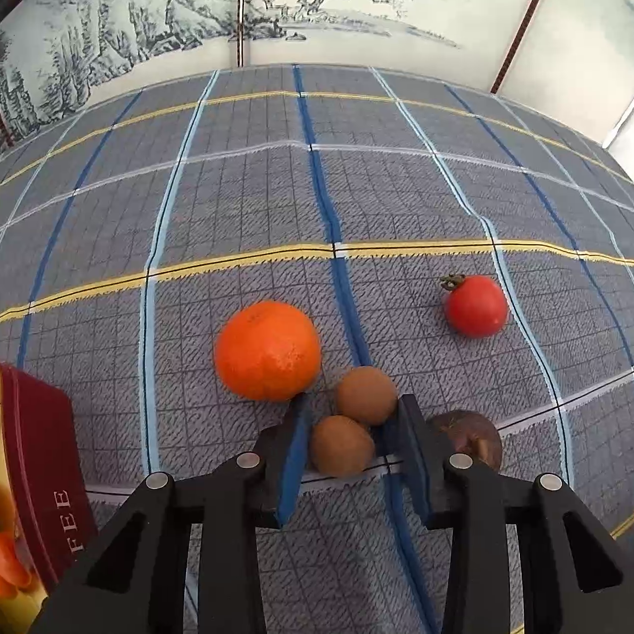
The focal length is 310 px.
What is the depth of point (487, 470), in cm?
7.2
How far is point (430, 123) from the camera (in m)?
0.255
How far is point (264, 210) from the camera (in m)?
0.169
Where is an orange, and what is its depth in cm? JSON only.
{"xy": [268, 350], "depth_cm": 10.3}
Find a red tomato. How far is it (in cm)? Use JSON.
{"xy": [476, 306], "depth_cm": 13.6}
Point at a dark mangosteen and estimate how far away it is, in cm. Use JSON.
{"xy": [467, 434], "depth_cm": 10.7}
